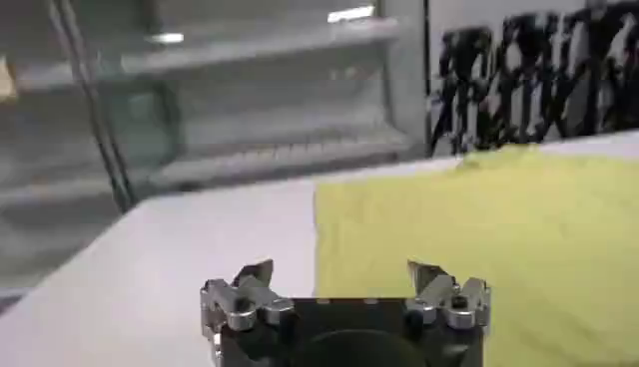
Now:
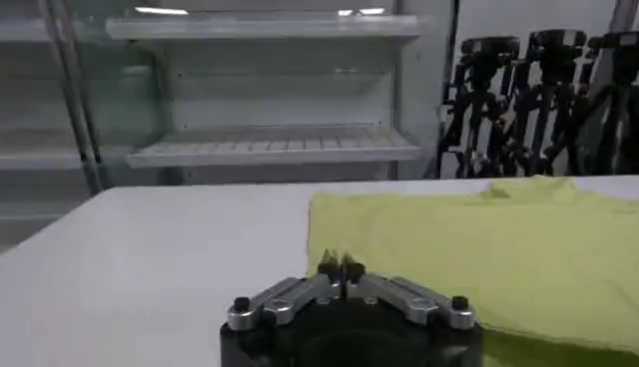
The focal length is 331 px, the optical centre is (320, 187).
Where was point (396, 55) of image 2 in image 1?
[384, 55]
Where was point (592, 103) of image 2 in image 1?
[573, 77]
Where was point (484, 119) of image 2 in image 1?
[470, 103]
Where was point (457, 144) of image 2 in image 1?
[450, 129]
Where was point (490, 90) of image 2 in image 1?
[473, 76]
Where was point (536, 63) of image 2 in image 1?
[514, 45]
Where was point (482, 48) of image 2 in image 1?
[460, 39]
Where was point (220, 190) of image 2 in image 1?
[238, 193]
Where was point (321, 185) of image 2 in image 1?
[322, 179]
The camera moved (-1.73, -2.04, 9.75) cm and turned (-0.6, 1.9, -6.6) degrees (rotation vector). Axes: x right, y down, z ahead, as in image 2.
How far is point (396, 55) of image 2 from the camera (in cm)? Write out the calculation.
In image 1: (384, 55)
Lens distortion: small
With the camera's turn undone = (384, 55) rotated by (0.6, -1.9, 6.6) degrees = (388, 59)
Parallax in x = 388 - 396 = -8 px, too small to triangulate
Depth by eye ≈ 126.4 cm
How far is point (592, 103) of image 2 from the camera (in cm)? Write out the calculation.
In image 1: (573, 77)
Lens distortion: small
With the camera's turn undone = (573, 77) rotated by (0.6, -1.9, 6.6) degrees = (568, 105)
Parallax in x = 568 - 592 = -24 px
Pixels from centre = 568 - 320 = 248 px
Depth = (focal length × move right - pixels from centre × move ahead) / parallax = (331 × (-1.73) - 248 × 9.75) / (-24) = (-572.63 - 2418) / (-24) = -2990.63 / (-24) = 124.6 cm
